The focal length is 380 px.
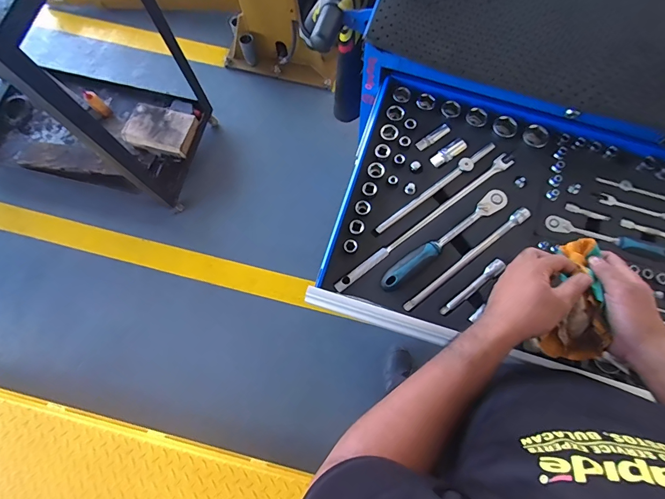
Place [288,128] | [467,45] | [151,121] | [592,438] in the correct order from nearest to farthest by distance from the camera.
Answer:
[592,438], [467,45], [151,121], [288,128]

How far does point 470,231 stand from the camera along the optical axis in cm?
57.3

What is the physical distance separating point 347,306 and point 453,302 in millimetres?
164

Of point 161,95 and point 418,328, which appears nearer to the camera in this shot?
point 418,328

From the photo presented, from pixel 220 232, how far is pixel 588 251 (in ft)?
4.895

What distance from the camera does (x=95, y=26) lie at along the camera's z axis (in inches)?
74.77

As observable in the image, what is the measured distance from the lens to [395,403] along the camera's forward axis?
37.3cm

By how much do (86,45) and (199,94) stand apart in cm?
82.3

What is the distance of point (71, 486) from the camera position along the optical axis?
1.176m

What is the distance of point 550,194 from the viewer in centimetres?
58.9

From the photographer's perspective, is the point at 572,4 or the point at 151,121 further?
the point at 151,121

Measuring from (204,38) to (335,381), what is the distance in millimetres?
1727

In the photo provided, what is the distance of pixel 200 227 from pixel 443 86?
1334mm

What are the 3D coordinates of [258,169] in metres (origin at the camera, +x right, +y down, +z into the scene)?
(-0.336, -0.366, 1.749)

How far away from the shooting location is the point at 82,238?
1.568 meters

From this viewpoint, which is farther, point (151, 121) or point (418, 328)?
point (151, 121)

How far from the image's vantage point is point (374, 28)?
0.557 m

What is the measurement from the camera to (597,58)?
1.850 feet

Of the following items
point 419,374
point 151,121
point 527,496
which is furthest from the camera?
point 151,121

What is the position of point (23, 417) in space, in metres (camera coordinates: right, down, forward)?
(-0.951, 0.519, 1.221)

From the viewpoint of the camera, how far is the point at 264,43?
1.658m

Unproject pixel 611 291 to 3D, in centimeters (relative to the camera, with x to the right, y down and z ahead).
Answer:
(32.7, 4.9, 42.1)

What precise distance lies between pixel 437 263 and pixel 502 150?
0.229m
